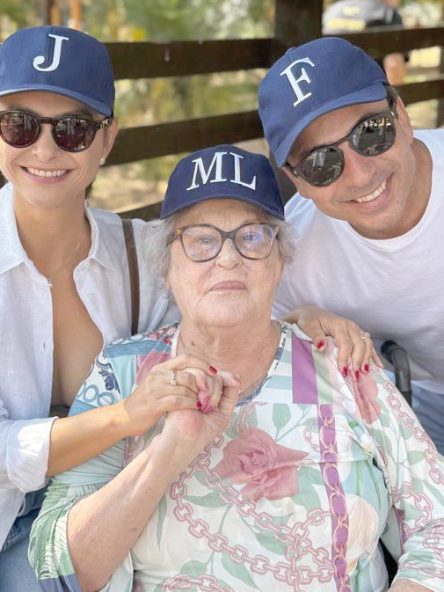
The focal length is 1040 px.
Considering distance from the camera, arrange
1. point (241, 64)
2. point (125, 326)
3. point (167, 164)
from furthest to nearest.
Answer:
1. point (167, 164)
2. point (241, 64)
3. point (125, 326)

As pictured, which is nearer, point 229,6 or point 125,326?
point 125,326

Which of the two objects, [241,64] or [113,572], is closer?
[113,572]

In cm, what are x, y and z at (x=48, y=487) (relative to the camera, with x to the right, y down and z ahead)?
(-32, 35, 191)

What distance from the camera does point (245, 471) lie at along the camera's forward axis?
73.3 inches

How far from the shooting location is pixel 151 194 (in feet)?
40.3

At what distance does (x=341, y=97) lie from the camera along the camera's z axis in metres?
1.98

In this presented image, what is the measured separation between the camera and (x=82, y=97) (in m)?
1.90

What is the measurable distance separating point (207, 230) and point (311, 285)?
478 millimetres

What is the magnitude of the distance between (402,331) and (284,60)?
2.24ft

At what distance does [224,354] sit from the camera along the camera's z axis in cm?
192

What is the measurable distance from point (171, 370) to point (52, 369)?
0.37 m

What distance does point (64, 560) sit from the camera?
175 centimetres

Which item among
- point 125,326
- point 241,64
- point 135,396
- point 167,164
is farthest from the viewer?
point 167,164

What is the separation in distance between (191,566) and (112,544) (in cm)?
17

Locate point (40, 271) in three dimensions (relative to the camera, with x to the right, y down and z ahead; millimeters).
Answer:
(-363, -49, 2055)

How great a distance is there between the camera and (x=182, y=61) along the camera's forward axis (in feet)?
11.2

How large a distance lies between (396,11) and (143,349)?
15.1ft

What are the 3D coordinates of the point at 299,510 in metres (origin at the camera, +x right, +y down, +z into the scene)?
(0.14, 0.38, 1.84)

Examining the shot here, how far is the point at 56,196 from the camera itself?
6.45 ft

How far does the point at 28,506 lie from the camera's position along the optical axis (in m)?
2.08

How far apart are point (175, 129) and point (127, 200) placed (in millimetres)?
8389

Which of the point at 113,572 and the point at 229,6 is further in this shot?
the point at 229,6
